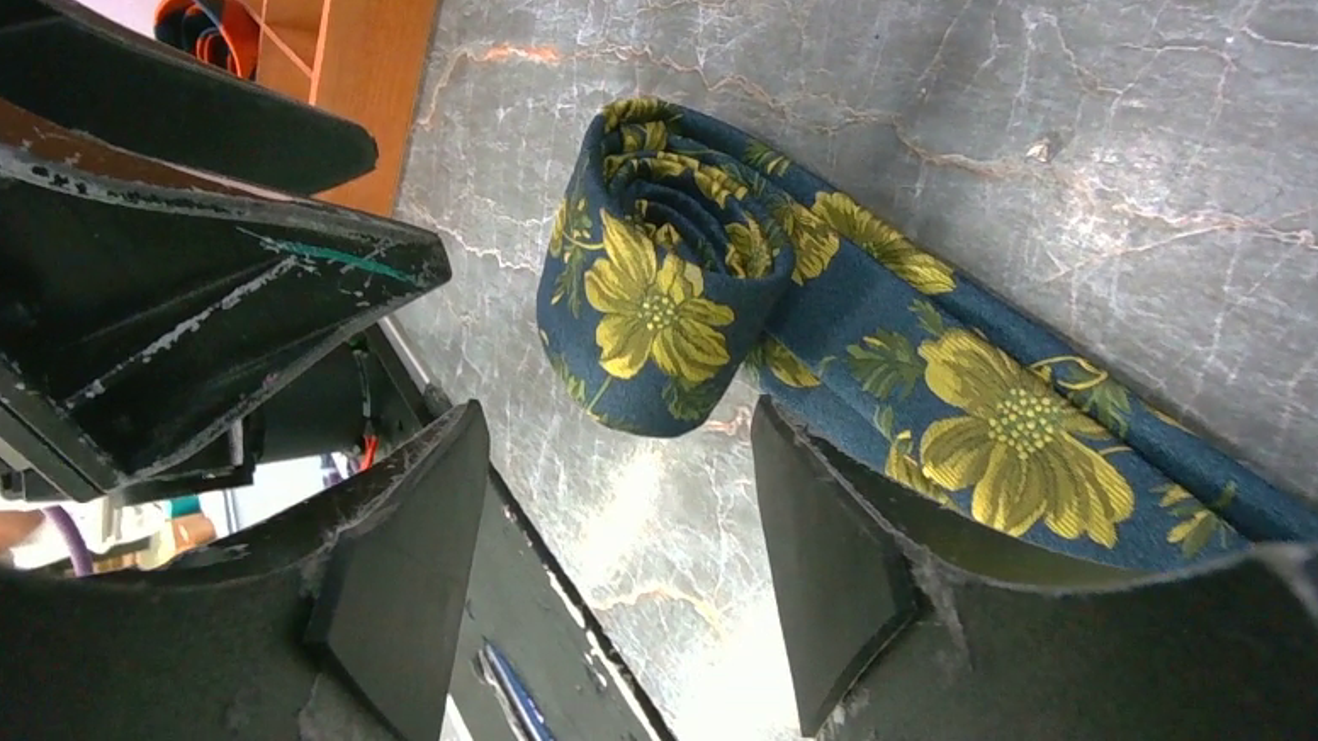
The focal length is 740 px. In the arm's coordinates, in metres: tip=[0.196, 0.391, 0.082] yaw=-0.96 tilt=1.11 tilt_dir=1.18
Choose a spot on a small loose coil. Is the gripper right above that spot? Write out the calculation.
Small loose coil: pixel (666, 274)
Going straight down, the gripper lands at: (806, 393)
Error right in the picture ≈ 0.001 m
Error up in the picture ≈ 0.029 m
Picture right, in the arm's axes = (cos(yaw), sin(yaw)) = (cos(-0.96), sin(-0.96)) = (0.574, -0.819)
Picture up, in the arm's axes = (-sin(yaw), cos(yaw)) = (0.819, 0.574)
Move = error right × picture right + error up × picture up = 0.001 × (0.574, -0.819) + 0.029 × (0.819, 0.574) = (0.024, 0.016) m
Target = tip + move = (0.196, 0.391) + (0.024, 0.016) = (0.220, 0.407) m
Length of the move = √(0.024² + 0.016²) = 0.029 m
Lined up (within 0.02 m)? 0.029 ≥ 0.02, so no
